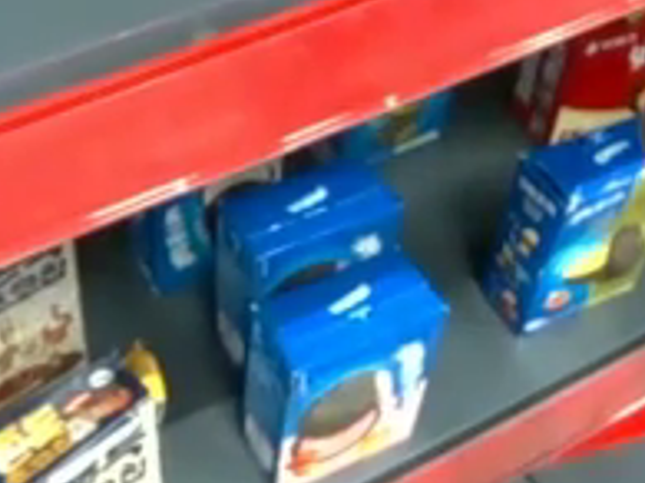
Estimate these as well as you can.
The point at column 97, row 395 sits 51.1 centimeters from the camera.
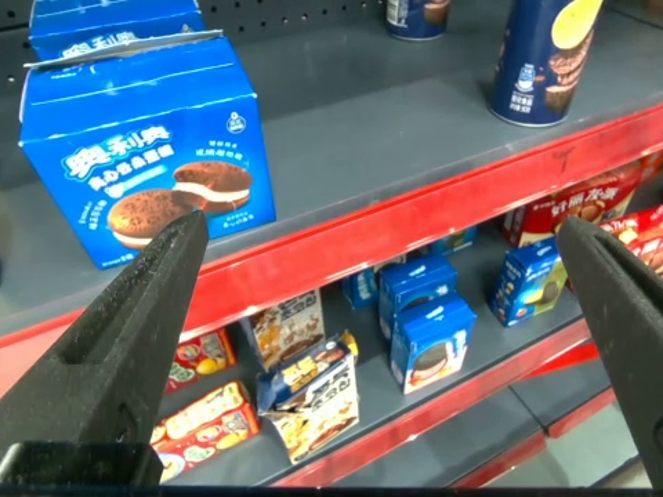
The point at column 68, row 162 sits 21.6 centimeters from the camera.
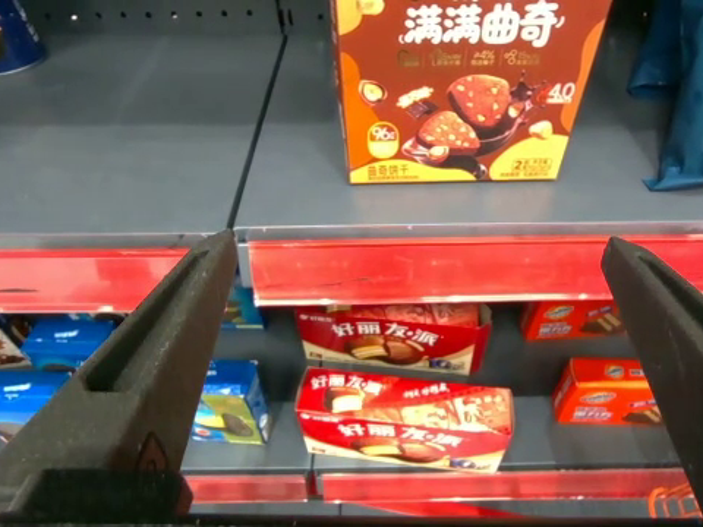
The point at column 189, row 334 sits 9.5 centimeters from the camera.
